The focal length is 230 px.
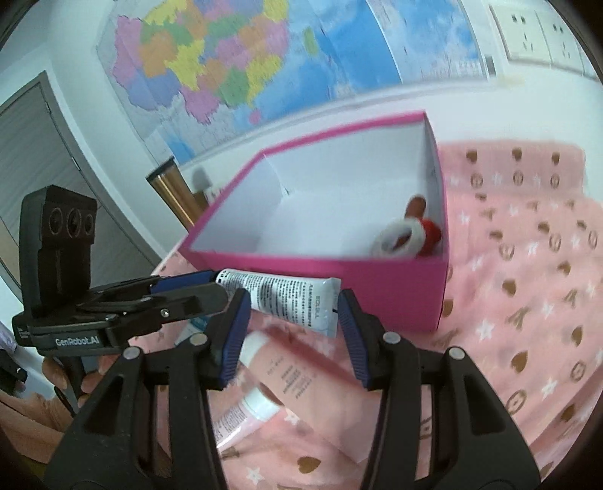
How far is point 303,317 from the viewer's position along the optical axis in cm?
12.2

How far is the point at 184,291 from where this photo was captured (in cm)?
12.3

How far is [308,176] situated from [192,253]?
24.6 centimetres

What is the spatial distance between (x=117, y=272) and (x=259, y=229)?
130.7 cm

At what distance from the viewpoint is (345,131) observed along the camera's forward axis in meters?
0.311

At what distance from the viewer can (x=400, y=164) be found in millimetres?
310

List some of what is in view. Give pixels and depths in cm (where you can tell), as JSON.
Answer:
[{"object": "pink patterned cloth", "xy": [528, 302]}, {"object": "pink box", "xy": [396, 298], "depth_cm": 14.7}, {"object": "white tape roll", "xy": [400, 238]}, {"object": "black cap", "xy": [166, 166], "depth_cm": 46.2}, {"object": "metal flask", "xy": [173, 196], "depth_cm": 49.4}]

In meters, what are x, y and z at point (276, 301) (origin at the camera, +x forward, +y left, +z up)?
(0.132, 0.010, -0.038)

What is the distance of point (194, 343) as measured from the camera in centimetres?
7.1

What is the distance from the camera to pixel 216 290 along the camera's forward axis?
12.9 cm

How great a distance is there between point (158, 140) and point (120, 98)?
245mm

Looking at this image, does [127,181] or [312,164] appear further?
[127,181]

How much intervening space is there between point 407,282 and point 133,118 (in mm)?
853

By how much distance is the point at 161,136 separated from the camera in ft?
1.875

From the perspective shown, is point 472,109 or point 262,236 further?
point 262,236

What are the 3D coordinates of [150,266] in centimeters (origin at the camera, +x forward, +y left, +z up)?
(136.3, 96.9, -20.8)

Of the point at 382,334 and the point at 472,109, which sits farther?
the point at 472,109

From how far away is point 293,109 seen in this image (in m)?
0.360
